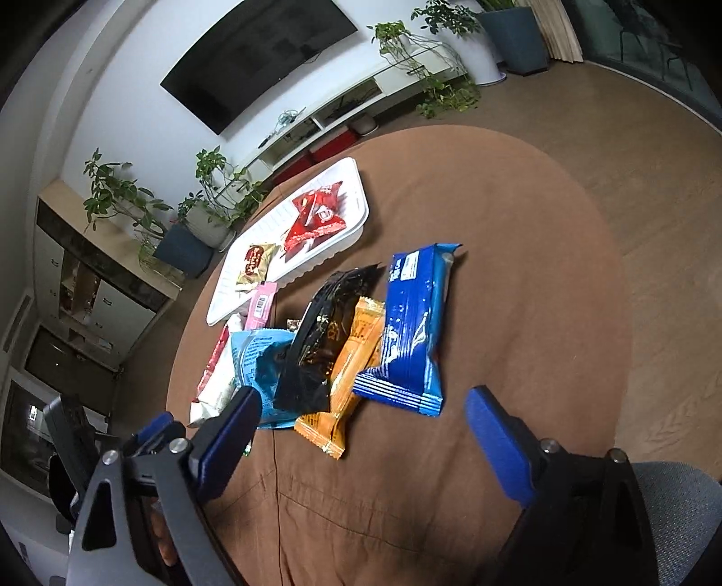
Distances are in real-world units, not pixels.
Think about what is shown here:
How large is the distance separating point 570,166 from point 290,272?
41.78 inches

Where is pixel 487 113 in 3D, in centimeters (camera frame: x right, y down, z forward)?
(66.6, -107.1, 108.3)

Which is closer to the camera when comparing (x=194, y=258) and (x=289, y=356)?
(x=289, y=356)

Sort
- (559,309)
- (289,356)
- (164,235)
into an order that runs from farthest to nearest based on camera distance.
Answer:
(164,235) > (289,356) > (559,309)

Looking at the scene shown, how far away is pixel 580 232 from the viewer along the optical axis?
15.2cm

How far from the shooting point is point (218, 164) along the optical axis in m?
1.670

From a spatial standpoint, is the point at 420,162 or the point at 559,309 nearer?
the point at 559,309

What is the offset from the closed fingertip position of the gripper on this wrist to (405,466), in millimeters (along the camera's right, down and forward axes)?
(25, 59, 23)

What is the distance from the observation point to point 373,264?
0.798ft

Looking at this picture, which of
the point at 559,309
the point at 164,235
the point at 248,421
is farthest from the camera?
the point at 164,235

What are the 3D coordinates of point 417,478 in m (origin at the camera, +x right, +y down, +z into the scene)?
(0.033, 0.100, 0.144)

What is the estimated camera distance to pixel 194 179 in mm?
1844

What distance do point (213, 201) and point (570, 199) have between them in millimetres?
2310

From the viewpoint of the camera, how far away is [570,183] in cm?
17.3

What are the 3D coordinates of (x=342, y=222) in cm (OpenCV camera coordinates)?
(-2.3, -10.1, 29.6)

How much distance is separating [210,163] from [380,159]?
1943mm

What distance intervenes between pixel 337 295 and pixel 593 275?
189 millimetres

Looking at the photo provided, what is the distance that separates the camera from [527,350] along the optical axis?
14.7 cm

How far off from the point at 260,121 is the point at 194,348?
78.24 inches

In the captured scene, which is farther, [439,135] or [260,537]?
[439,135]

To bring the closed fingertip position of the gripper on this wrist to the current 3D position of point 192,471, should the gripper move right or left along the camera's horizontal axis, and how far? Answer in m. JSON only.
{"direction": "left", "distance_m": 0.049}

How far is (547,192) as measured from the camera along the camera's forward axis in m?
0.184

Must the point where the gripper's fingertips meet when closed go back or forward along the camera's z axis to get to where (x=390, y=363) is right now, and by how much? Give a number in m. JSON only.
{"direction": "forward", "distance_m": 0.034}

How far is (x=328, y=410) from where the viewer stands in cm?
17.4

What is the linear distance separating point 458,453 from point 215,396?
258mm

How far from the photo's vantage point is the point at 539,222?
0.179m

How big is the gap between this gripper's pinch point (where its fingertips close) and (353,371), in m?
0.051
